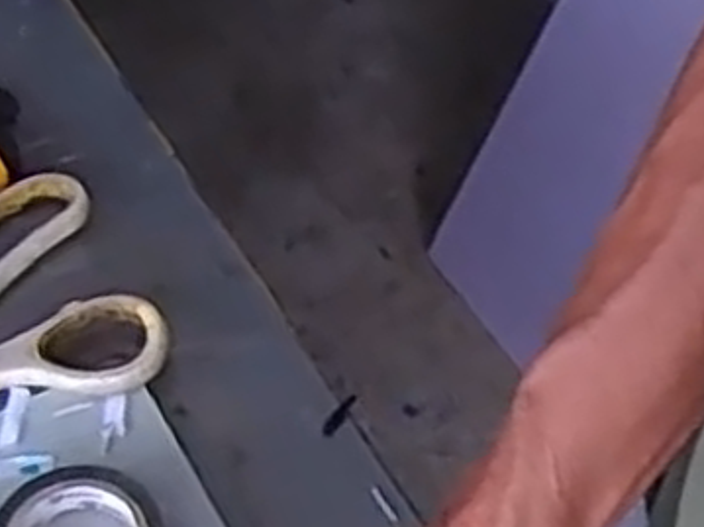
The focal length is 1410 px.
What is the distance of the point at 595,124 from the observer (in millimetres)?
1267

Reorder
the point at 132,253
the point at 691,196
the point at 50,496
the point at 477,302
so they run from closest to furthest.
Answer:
the point at 691,196
the point at 50,496
the point at 132,253
the point at 477,302

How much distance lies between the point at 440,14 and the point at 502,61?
4.45 inches

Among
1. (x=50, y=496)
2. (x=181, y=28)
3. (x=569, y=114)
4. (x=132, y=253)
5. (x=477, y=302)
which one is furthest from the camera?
(x=181, y=28)

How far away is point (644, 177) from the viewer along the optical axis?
14.88 inches

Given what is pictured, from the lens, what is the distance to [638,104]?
1225 millimetres

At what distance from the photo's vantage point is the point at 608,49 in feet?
4.05

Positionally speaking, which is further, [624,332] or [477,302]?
[477,302]

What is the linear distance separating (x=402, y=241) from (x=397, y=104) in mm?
195

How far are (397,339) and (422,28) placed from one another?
1.476 feet

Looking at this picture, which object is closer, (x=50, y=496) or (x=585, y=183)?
(x=50, y=496)

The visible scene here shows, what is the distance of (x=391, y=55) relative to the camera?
1.67 metres

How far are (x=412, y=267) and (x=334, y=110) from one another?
24.3 cm

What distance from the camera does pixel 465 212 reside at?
4.634 feet

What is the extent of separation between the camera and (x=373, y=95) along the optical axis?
5.362 ft

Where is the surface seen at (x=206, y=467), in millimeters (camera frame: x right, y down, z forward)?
(-52, 73, 500)

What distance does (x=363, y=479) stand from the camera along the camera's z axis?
501 mm

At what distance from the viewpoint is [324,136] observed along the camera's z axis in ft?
5.26

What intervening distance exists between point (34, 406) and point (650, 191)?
24.6 cm

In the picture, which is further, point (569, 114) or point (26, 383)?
point (569, 114)

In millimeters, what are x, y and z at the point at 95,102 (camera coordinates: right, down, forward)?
(-111, -69, 605)

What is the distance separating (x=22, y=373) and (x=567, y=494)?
230mm

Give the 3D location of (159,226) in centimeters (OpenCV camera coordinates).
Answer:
(-7.7, -1.5, 56.3)
